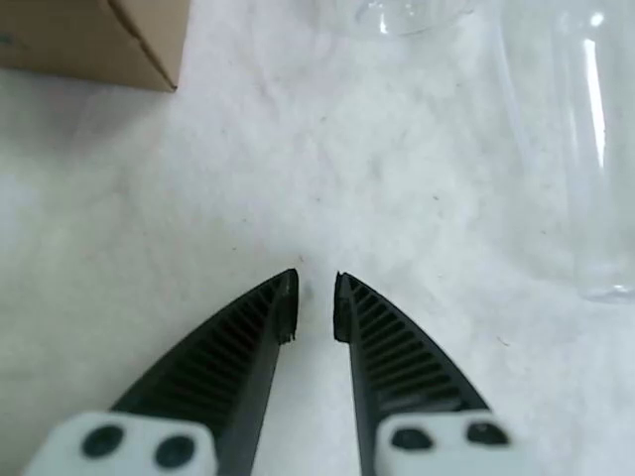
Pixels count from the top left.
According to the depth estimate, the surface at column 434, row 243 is 0.192 metres from the camera.
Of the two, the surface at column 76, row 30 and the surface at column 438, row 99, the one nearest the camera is the surface at column 76, row 30.
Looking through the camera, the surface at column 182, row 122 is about 0.185 metres away.
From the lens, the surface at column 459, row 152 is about 0.197 metres away.
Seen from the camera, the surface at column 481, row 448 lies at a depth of 0.075 metres.
